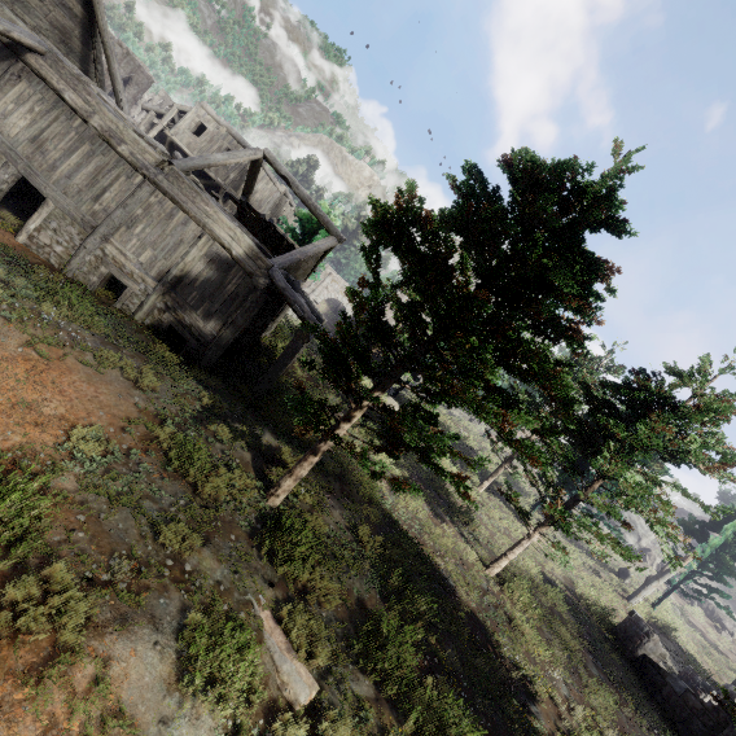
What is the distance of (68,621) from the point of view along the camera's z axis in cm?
486

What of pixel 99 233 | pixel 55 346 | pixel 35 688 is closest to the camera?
pixel 35 688

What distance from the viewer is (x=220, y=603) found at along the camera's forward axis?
658 cm

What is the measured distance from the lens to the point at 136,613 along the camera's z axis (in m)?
5.59

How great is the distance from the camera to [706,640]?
34.3 meters

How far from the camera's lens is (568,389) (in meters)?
7.16

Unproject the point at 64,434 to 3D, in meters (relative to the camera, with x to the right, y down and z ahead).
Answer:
(-5.39, 1.18, 7.44)

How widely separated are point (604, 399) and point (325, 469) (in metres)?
11.8

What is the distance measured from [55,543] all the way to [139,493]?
185cm

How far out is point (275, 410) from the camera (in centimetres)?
1372

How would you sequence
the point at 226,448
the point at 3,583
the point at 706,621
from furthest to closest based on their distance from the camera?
the point at 706,621, the point at 226,448, the point at 3,583

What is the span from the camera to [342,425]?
9.80 metres

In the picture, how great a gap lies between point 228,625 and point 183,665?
0.67 meters

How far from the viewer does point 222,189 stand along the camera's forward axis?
27.6m

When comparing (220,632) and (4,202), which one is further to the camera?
(4,202)

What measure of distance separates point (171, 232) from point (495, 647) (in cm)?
1574

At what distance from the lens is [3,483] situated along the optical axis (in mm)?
5523

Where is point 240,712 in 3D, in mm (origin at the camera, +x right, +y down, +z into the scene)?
(-1718, 4644, 5681)

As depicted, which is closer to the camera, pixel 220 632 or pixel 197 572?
pixel 220 632

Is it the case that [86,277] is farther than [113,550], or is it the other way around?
[86,277]

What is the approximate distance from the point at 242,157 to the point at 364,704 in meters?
17.6

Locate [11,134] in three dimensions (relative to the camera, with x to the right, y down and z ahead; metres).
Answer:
(-10.78, -7.08, 12.56)

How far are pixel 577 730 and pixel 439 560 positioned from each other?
5.17 meters
